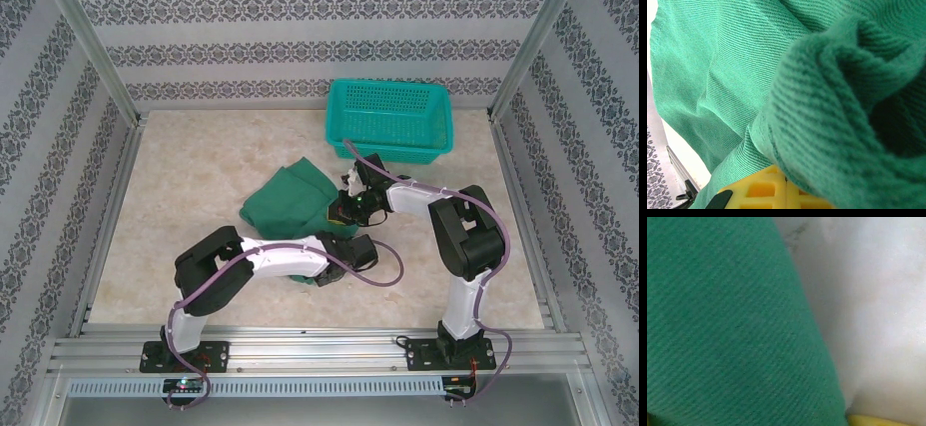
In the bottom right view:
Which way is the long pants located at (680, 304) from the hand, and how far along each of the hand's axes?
Estimate: 0.018 meters to the left, 0.043 meters up and 0.001 meters back.
